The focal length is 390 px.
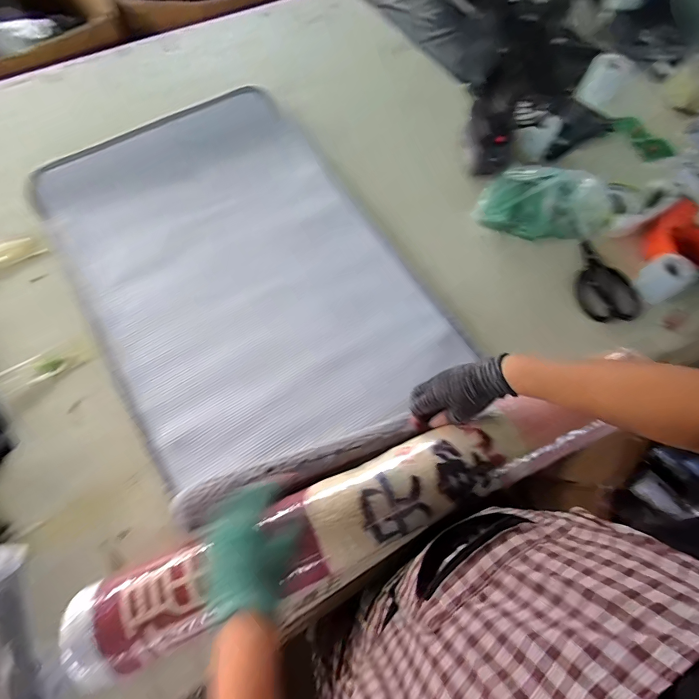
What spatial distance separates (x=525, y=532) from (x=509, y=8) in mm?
709

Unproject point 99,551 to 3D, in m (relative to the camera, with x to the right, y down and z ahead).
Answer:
(-0.317, 0.255, 0.494)

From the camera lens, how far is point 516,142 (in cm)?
71.3

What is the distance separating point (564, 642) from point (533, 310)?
56.9 cm

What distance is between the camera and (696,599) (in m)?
0.22

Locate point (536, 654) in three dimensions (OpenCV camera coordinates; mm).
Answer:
(113, 184, 236)

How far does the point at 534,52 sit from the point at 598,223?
0.956 ft

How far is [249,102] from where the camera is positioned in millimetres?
739

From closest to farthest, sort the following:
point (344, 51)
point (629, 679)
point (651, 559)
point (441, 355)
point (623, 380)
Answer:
point (629, 679)
point (651, 559)
point (623, 380)
point (441, 355)
point (344, 51)

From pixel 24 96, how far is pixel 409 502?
1.07 metres

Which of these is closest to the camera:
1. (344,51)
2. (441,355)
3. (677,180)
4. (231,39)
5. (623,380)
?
(623,380)

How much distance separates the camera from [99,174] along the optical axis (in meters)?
0.68

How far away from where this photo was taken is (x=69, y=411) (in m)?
0.58

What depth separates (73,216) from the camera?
654 millimetres

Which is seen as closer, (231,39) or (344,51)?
(344,51)

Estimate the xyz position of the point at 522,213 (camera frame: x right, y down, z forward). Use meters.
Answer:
(0.309, -0.243, 0.699)

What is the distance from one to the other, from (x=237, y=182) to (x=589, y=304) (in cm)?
67.0

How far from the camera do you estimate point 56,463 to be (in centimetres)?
55.0

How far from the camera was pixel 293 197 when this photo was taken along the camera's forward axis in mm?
752

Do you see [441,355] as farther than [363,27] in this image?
No

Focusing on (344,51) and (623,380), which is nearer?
(623,380)

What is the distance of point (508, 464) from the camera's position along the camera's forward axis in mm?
486

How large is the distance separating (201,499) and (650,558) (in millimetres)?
433
